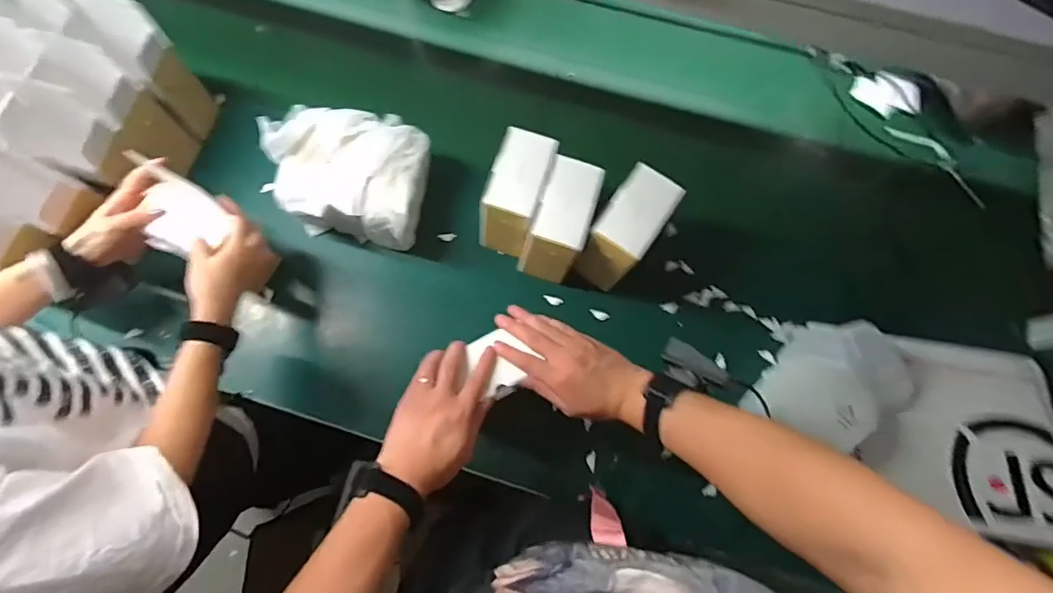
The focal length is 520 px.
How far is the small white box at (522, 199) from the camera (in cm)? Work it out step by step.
Endpoints: (534, 132), (491, 250)
Real span: about 18.1 cm
Span in pixels = sqrt((534 - 491)^2 + (250 - 132)^2) = 126 px
Depth = focal length * real span / span in pixels = 520 * 18.1 / 126 = 74.7 cm
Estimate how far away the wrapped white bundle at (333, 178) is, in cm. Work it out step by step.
Endpoints: (260, 148), (430, 148)
Real span: about 25.4 cm
Span in pixels = 430 - 260 = 170 px
Depth = focal length * real span / span in pixels = 520 * 25.4 / 170 = 77.7 cm
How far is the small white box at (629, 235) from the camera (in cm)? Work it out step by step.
Endpoints: (663, 174), (589, 284)
Real span: about 18.7 cm
Span in pixels = sqrt((663 - 589)^2 + (284 - 174)^2) = 133 px
Depth = focal length * real span / span in pixels = 520 * 18.7 / 133 = 73.1 cm
